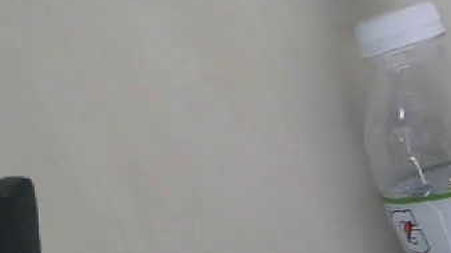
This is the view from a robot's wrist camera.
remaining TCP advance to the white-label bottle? ~166 millimeters
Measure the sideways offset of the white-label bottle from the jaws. Right by 85 millimeters
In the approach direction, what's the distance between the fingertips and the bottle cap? ~189 millimeters
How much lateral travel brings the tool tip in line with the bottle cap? Right by 66 millimeters
